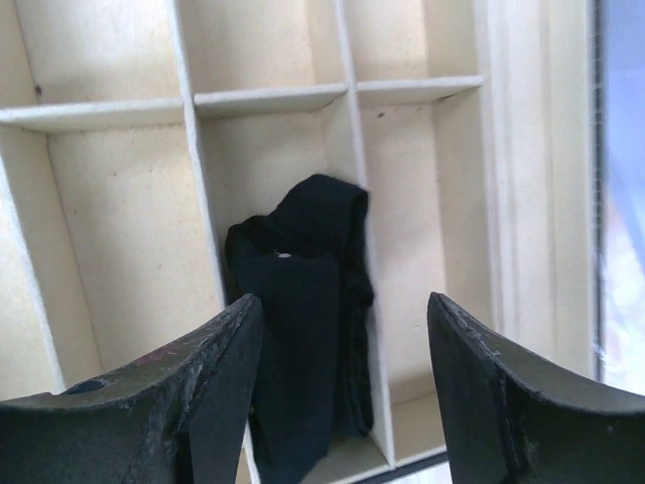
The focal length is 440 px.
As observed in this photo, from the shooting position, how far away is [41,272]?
0.153m

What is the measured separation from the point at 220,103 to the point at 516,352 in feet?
0.411

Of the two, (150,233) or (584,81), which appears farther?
(150,233)

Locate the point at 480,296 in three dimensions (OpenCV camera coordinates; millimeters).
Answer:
(75, 26, 200)

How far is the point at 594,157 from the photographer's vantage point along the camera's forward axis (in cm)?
17.0

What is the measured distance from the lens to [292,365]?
0.162 m

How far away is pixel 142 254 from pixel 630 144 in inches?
11.20

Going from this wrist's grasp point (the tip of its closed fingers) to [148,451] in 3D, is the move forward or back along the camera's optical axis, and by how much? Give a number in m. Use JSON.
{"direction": "back", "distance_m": 0.081}

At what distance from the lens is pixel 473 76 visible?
17.4 centimetres

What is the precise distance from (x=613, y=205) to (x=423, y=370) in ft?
0.531

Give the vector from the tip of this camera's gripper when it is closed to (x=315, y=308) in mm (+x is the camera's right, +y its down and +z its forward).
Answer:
(-10, 2, 10)

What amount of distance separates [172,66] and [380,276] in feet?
0.441

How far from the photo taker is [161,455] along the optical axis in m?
0.073

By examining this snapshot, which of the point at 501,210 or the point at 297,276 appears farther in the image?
the point at 501,210

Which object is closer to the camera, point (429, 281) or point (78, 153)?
point (78, 153)

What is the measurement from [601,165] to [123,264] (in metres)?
0.207

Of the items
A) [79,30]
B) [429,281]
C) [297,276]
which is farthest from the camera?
[429,281]

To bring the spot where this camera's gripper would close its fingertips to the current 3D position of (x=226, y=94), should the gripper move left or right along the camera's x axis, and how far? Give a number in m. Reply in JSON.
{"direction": "left", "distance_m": 0.041}

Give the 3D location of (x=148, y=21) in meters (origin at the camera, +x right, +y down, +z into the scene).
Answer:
(-0.070, -0.089, 0.181)

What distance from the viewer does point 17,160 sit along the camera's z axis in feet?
0.495

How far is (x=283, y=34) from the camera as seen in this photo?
0.193 metres

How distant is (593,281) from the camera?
179mm

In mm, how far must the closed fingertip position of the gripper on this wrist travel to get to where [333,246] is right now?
26

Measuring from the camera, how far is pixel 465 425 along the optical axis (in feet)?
0.324

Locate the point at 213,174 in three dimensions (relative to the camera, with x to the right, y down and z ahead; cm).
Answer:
(-4.8, -2.9, 19.6)

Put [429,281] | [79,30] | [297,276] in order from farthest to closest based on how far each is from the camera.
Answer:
[429,281]
[79,30]
[297,276]

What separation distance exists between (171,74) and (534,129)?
0.509 feet
